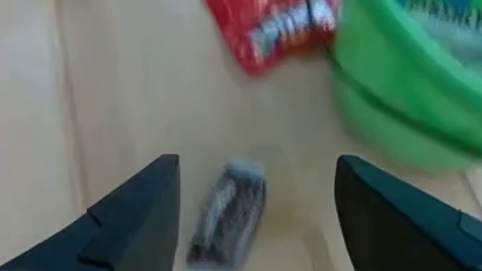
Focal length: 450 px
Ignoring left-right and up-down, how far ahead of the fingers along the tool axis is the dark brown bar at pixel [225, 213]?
10.0 centimetres
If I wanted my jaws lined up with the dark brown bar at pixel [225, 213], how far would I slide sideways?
1.2 centimetres to the left
